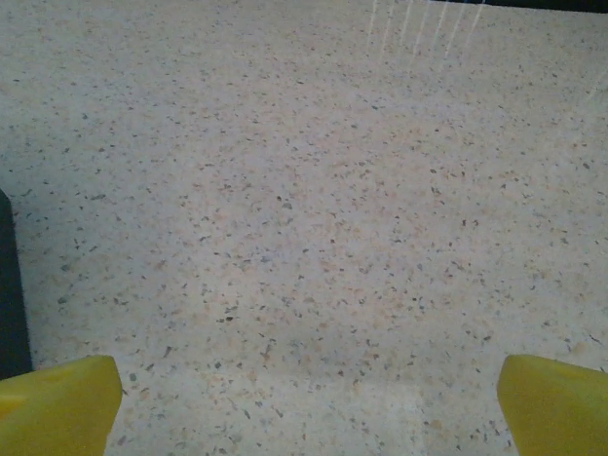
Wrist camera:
<question>What's the 3D distance the surface at column 268, row 420 to the surface at column 583, row 41? Round it.</question>
<answer>The distance is about 16 inches.</answer>
<question>How much farther off is the surface at column 401, row 103 than the surface at column 259, row 288? Round it.</question>
<answer>The surface at column 401, row 103 is 4 inches farther back.</answer>
<question>Which object, the surface at column 583, row 41 or the surface at column 209, row 441, has more distance to the camera?</question>
<answer>I'd go with the surface at column 583, row 41.</answer>
<question>Say how far the surface at column 401, row 103 is from the surface at column 253, row 332. Round it.</question>
<answer>They're about 8 inches apart.</answer>
<question>Compute the depth of the surface at column 268, row 420 in camera coordinates. Round it.</question>
<answer>I'd say 6 inches.</answer>
<question>Estimate how far the surface at column 209, row 441 lies from the surface at column 440, row 238 in the physical scene. Round it.</question>
<answer>Around 6 inches.</answer>
